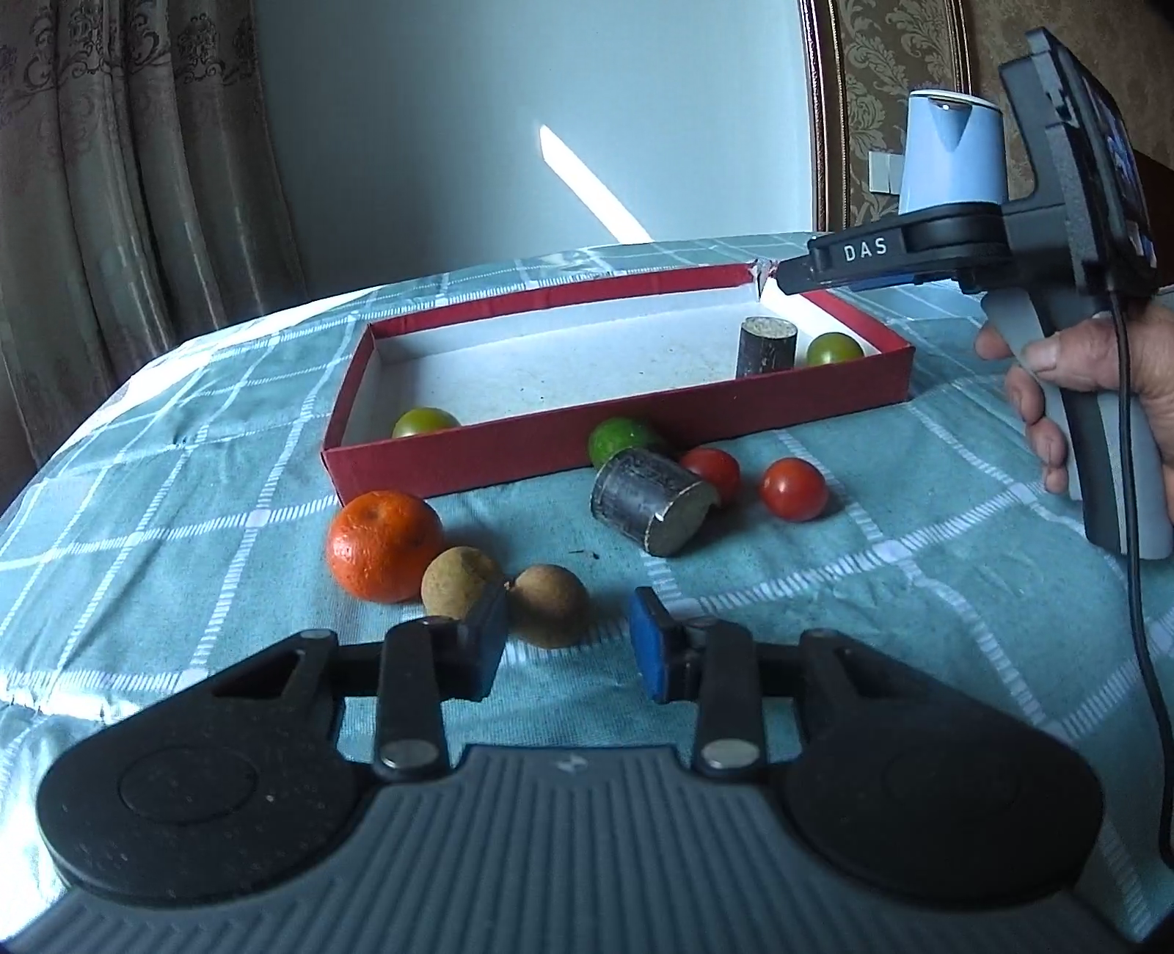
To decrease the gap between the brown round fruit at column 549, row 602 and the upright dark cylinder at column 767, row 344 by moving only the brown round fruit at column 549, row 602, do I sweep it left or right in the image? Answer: right
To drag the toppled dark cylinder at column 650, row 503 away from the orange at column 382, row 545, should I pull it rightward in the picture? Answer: yes
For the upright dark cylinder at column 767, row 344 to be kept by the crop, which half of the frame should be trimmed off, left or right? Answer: left
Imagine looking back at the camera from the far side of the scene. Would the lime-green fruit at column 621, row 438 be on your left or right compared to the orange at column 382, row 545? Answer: left
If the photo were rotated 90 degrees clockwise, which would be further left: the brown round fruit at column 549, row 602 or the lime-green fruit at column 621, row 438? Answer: the brown round fruit
